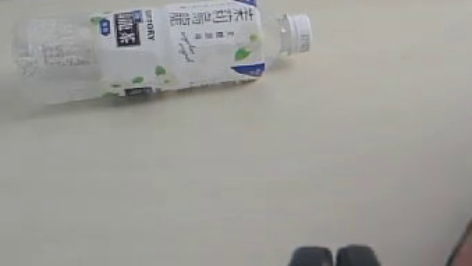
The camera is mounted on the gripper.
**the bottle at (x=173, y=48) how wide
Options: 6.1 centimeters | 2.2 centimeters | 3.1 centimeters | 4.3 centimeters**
6.1 centimeters

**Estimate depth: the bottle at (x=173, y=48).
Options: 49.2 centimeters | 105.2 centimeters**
49.2 centimeters

